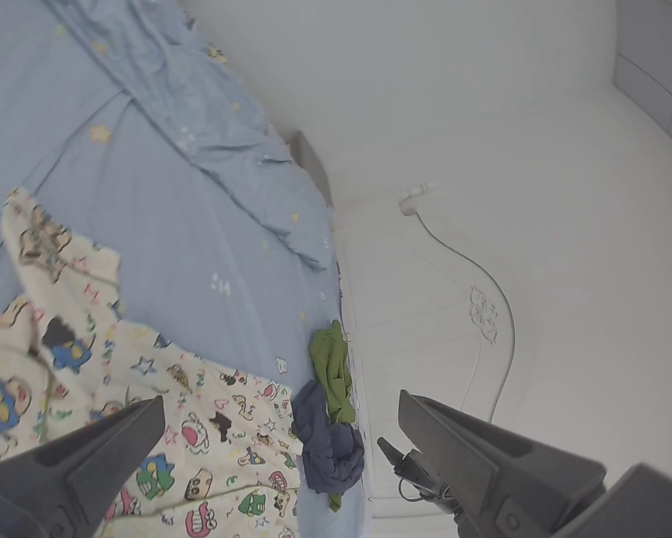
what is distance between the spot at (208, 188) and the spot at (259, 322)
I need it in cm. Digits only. 28.5
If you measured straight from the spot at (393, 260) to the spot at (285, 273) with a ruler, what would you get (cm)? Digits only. 63.5
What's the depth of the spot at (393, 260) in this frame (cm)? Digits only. 118.2
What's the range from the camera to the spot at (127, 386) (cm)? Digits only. 19.5
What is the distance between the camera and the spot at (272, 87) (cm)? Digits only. 120.5
